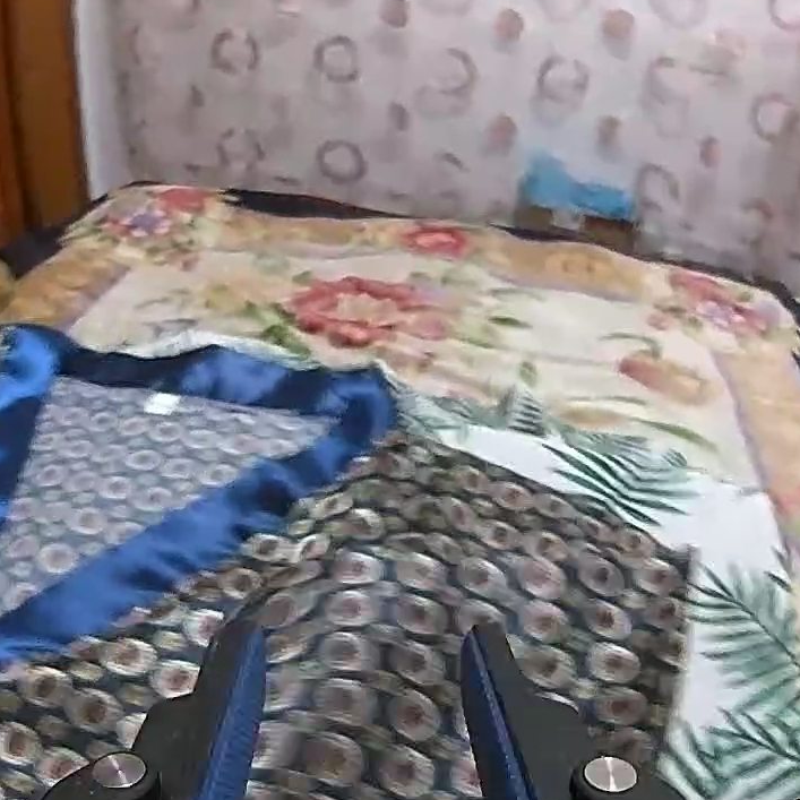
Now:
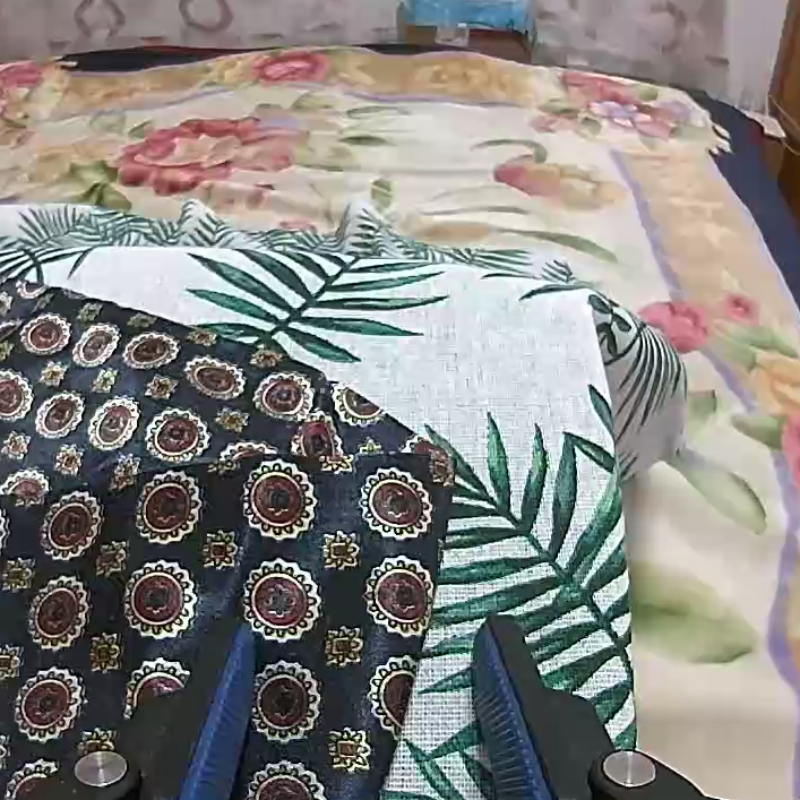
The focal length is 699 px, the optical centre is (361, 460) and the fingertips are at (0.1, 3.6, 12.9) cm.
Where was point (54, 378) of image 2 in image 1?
[490, 512]
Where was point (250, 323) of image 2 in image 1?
[593, 495]
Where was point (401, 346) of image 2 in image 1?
[684, 522]
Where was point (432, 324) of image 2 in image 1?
[699, 511]
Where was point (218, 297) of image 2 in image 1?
[573, 478]
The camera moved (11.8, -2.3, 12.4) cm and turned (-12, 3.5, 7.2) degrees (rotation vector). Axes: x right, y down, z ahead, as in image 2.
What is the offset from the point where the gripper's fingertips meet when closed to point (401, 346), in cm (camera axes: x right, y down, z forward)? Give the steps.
Match in image 1: (684, 522)
Lens distortion: too large to triangulate
Estimated depth ~ 18.0 cm
Right of the camera = (x - centre x) * depth / focal length = (401 - 361) * 18.0 / 699 = 1.0 cm
Down from the camera = (y - centre y) * depth / focal length = (346 - 460) * 18.0 / 699 = -2.9 cm
Offset = (right, down, depth) - fingertips = (1.0, -2.9, 18.0) - (0.1, 3.6, 12.9) = (0.9, -6.5, 5.1) cm
Would closing now pinch that exact spot? no
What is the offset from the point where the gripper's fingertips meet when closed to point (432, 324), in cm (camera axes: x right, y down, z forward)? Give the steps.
Match in image 1: (699, 511)
Lens distortion: too large to triangulate
Estimated depth ~ 18.6 cm
Right of the camera = (x - centre x) * depth / focal length = (432 - 361) * 18.6 / 699 = 1.9 cm
Down from the camera = (y - centre y) * depth / focal length = (324 - 460) * 18.6 / 699 = -3.6 cm
Offset = (right, down, depth) - fingertips = (1.9, -3.6, 18.6) - (0.1, 3.6, 12.9) = (1.8, -7.2, 5.7) cm
Would closing now pinch that exact spot? no
